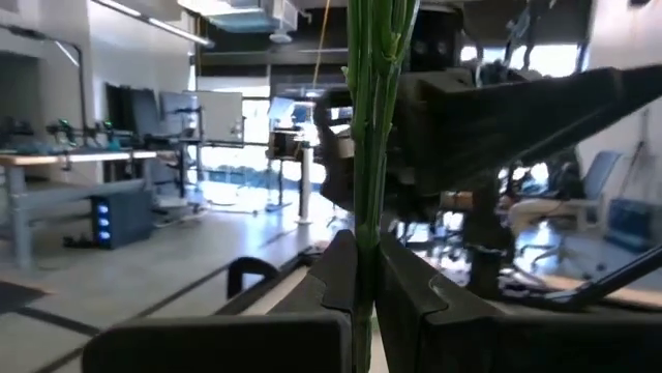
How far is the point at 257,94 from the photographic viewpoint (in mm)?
4873

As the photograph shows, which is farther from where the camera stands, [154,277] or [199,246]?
[199,246]

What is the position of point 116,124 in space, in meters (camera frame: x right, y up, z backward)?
(-2.330, 0.691, -3.544)

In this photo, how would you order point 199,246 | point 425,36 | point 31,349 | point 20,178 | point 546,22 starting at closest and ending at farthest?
point 425,36 → point 31,349 → point 20,178 → point 199,246 → point 546,22

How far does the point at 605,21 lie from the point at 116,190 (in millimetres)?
5487

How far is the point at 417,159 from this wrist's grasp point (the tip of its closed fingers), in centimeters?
6.7

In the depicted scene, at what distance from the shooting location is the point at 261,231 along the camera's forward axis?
374.0cm

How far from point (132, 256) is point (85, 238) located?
555 millimetres

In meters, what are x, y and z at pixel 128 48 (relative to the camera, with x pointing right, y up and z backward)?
(-2.497, 1.714, -4.023)

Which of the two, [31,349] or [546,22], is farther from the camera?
[546,22]

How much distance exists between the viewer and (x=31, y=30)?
11.221 feet

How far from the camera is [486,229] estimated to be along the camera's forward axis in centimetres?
57.2

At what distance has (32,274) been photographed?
2.39 metres

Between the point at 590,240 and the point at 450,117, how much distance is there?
15.295 feet

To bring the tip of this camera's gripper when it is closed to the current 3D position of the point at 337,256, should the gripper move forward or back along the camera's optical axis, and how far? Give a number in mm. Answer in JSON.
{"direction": "back", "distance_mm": 24}

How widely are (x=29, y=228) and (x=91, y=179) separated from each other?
0.80 meters

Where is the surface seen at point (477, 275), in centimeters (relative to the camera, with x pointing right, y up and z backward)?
(26.3, -15.7, -61.6)

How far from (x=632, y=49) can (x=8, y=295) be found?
6.04 metres

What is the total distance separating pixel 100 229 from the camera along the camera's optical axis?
2916 mm

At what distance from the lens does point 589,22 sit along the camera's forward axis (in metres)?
3.92

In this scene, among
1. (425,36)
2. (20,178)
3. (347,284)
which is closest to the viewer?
(347,284)

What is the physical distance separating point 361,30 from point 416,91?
8.2cm

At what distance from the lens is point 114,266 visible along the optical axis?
2599 mm

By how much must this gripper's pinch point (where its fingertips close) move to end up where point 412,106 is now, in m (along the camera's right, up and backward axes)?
(0.027, 0.059, -0.050)

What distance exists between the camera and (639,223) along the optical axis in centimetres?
357.8

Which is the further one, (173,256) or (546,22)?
(546,22)

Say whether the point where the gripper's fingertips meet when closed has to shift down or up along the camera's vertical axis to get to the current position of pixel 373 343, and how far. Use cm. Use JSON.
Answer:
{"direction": "down", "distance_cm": 19.5}
